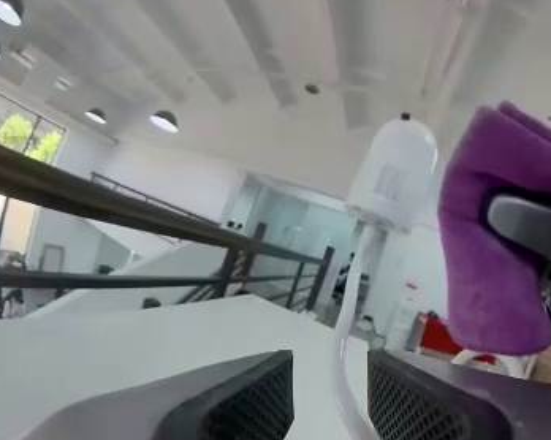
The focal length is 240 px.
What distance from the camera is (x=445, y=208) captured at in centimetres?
12.4

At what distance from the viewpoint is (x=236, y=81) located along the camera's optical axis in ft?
15.548

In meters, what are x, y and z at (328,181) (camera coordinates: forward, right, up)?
(4.459, 0.992, 0.751)

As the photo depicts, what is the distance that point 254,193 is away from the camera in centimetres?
640.7

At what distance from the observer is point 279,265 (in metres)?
5.196

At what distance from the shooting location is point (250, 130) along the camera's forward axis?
524.4cm

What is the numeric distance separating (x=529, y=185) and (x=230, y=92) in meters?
6.117

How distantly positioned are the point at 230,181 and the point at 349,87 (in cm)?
306.1

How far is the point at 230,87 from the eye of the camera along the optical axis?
5.088 m

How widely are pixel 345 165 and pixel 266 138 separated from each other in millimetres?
1813

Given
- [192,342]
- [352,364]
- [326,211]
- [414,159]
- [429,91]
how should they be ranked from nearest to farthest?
[414,159] < [192,342] < [352,364] < [429,91] < [326,211]

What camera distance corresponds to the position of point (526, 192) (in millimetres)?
89

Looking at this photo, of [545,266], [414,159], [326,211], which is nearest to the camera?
[545,266]

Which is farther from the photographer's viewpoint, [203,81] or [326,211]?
[326,211]

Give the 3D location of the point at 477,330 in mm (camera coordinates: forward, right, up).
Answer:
(108, 125, -70)

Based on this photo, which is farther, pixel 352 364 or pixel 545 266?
pixel 352 364

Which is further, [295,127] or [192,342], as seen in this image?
[295,127]

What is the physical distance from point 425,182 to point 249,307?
89.8cm

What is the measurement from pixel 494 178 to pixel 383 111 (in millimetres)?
4225

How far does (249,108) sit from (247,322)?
5419mm

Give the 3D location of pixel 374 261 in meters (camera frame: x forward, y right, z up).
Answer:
(5.484, 2.417, -1.038)

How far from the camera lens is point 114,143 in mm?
6860

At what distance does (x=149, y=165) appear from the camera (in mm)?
6102
